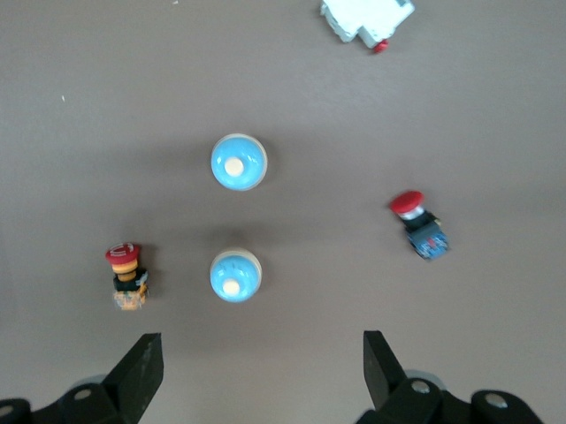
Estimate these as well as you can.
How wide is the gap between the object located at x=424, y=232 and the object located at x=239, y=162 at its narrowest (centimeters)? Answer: About 14.7 centimeters
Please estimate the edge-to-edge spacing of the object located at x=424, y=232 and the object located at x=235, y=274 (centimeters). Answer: About 16.9 centimeters
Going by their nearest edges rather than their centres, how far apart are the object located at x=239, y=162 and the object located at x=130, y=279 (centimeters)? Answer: About 14.0 centimeters
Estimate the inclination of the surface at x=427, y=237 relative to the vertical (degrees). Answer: About 84°
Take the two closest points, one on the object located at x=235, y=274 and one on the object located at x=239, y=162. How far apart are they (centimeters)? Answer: About 8.3 centimeters
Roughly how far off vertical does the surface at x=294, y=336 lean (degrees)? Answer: About 90°
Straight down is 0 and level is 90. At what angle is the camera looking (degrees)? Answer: About 16°
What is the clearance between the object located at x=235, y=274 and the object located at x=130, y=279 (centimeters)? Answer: About 8.7 centimeters
